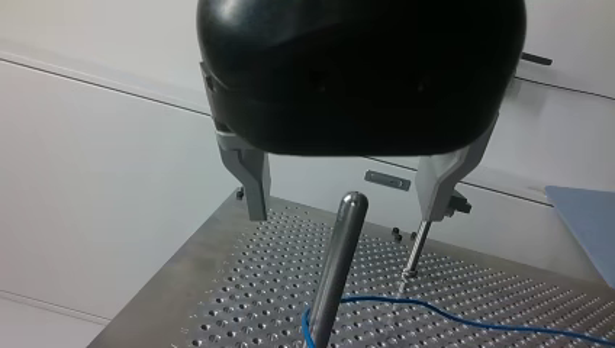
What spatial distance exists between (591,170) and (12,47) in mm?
1568

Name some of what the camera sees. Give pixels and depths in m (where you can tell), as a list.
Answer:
- cable (448,316)
- upright post (337,276): 0.190 m

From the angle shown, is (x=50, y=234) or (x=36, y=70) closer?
(x=36, y=70)

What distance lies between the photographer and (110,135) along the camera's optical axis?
1.111m

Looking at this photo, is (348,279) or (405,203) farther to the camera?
(405,203)

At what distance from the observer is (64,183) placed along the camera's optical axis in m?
1.159

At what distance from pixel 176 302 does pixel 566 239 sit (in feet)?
3.469

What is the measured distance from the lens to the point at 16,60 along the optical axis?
1082 mm

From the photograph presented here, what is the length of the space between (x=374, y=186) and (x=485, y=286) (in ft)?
1.834

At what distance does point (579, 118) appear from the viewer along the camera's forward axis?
1.187 metres

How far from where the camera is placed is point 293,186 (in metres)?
1.106

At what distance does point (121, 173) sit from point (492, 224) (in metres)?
0.953

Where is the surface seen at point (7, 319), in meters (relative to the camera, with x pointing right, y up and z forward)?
(-0.829, -0.359, 1.197)

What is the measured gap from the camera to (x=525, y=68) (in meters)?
1.179

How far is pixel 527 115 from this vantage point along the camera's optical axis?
119.5 centimetres

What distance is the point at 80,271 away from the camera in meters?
1.232

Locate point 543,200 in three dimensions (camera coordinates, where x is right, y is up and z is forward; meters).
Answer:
(0.574, -0.032, 1.101)

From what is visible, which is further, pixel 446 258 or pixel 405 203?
pixel 405 203
